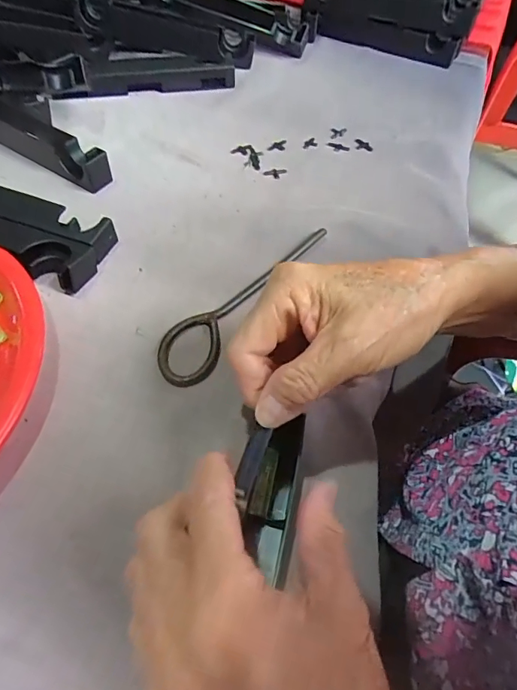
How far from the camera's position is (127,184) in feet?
1.352

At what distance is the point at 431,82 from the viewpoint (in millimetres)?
530

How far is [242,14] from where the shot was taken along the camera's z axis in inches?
20.44

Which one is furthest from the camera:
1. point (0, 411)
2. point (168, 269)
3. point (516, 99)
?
point (516, 99)

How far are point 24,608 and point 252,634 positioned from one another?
5.91 inches

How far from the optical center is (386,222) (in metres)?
0.389

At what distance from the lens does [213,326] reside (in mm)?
324

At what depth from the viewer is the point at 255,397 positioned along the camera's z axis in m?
0.224

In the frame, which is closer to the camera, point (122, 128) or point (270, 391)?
point (270, 391)

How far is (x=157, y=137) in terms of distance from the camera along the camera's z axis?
0.451 meters

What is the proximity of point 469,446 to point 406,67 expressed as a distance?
457mm

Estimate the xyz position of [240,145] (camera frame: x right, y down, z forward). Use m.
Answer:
(-0.017, -0.195, 0.445)

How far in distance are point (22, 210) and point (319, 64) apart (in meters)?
0.397

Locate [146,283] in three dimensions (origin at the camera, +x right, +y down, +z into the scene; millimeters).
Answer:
(-86, -47, 349)

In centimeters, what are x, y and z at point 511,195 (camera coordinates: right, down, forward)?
(71.2, -42.0, 128.2)

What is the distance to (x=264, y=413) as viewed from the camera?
0.708 feet

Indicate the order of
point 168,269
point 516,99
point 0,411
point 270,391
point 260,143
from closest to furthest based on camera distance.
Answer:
point 270,391 < point 0,411 < point 168,269 < point 260,143 < point 516,99

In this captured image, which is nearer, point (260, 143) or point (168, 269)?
point (168, 269)

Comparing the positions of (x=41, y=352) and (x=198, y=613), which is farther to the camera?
(x=41, y=352)

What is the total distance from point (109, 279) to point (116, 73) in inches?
10.64

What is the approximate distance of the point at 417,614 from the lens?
24.4 cm

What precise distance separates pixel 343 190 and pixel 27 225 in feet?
0.866

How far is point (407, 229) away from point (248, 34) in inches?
12.63
